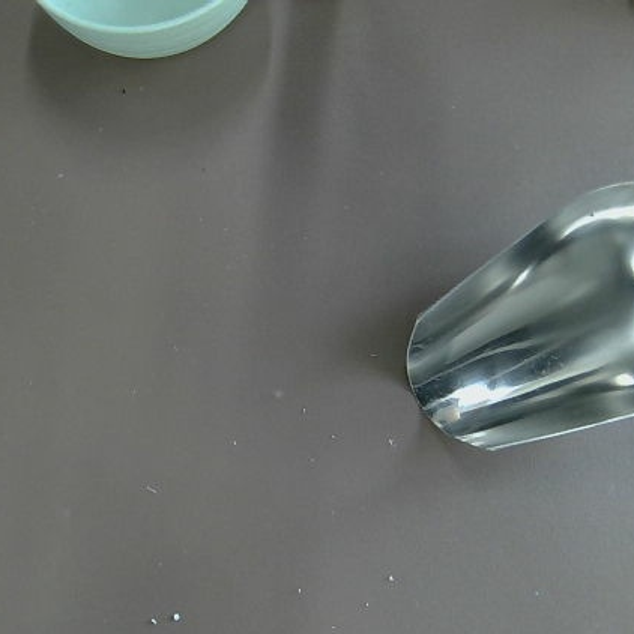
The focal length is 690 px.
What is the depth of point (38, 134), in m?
0.382
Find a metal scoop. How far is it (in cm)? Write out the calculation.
Location: (571, 353)
Endpoints: (540, 224), (591, 427)
Span in pixels = √((591 - 540)² + (427 - 224)²) = 209 px
Real span ≈ 9.2 cm
Depth = focal length × real span / span in pixels = 690 × 9.2 / 209 = 30.4 cm
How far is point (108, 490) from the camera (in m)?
0.345
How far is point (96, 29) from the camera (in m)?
0.326
